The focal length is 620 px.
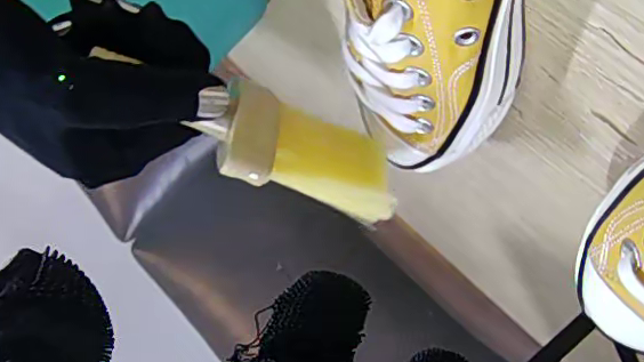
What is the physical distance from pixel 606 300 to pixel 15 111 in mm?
248

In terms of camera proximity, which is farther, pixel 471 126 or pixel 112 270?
pixel 112 270

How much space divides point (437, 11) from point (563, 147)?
0.381ft

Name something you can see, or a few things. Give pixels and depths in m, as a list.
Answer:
- brush [300, 150]: 0.282 m

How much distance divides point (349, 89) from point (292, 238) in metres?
0.199

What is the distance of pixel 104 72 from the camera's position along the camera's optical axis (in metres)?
0.248

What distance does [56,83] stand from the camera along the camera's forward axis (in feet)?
0.792

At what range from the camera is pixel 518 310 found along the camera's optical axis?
50.9 centimetres

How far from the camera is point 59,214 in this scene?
67.6cm

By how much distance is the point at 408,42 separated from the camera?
0.768 ft

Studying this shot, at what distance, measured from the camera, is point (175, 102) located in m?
0.262

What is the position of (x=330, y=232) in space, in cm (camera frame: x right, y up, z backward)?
(0.8, -5.3, -63.1)

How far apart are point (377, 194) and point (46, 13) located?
0.759 ft

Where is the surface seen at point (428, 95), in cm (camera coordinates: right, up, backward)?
(4.3, 3.4, -26.0)

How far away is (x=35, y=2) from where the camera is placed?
37.3cm

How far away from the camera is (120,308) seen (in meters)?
0.629

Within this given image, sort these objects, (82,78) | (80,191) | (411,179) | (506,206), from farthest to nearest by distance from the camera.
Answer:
(80,191) > (411,179) > (506,206) > (82,78)

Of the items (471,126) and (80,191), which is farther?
(80,191)
